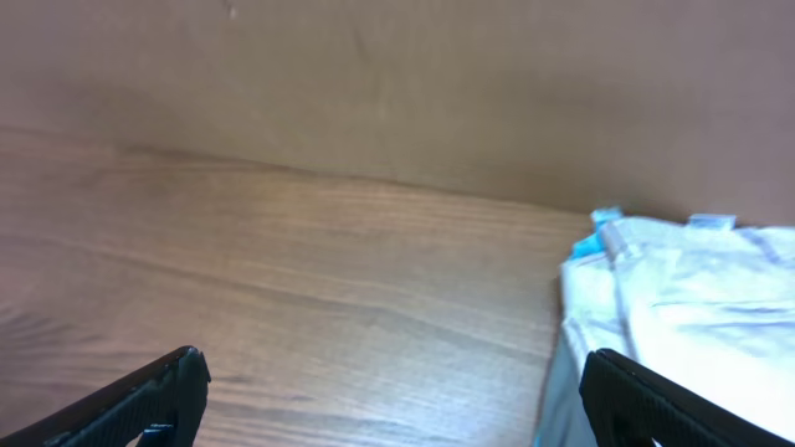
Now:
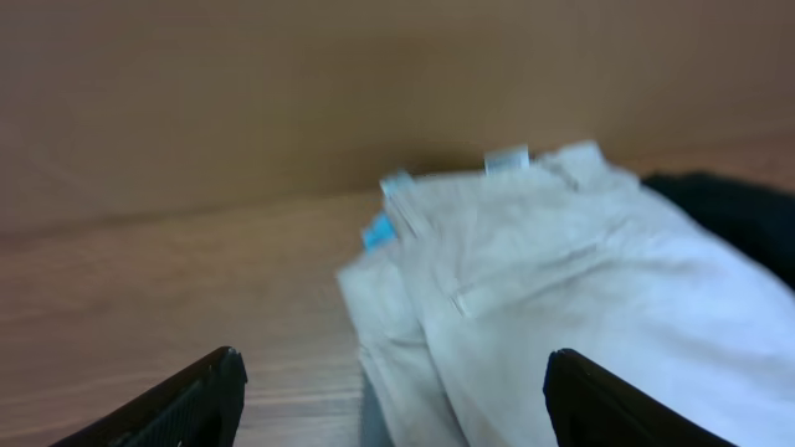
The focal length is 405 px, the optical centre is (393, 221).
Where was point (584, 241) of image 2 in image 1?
[775, 302]
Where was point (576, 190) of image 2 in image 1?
[775, 262]
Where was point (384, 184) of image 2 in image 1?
[596, 211]
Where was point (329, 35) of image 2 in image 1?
[624, 107]
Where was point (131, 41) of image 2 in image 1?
[500, 87]
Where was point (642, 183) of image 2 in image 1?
out of view
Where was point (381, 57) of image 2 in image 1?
[651, 127]
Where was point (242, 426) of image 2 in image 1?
[457, 346]
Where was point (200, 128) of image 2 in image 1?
[496, 142]
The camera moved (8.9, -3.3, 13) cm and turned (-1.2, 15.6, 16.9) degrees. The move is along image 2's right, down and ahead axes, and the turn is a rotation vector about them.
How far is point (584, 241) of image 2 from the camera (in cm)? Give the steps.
In image 1: (775, 302)
Lens distortion: small
Without the rotation = (775, 302) rotated by (1.2, -15.6, -16.9) degrees = (611, 200)
Disparity in y = 200 - 241 = -41 px
Pixels from centre = 200 - 221 = -21 px
Depth = (focal length * move down - pixels from centre * move ahead) / disparity = (405 * (-3.3) - (-21) * 13) / (-41) = (-1336.5 - (-273)) / (-41) = -1063.5 / (-41) = 25.9 cm
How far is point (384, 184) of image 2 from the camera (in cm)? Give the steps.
In image 1: (596, 211)
Lens distortion: small
Without the rotation = (596, 211) rotated by (1.2, -15.6, -16.9) degrees = (462, 166)
Disparity in x = 462 - 384 = 78 px
Pixels from centre = 462 - 393 = 69 px
Depth = (focal length * move right - pixels from centre * move ahead) / disparity = (405 * 8.9 - 69 * 13) / 78 = (3604.5 - 897) / 78 = 2707.5 / 78 = 34.7 cm
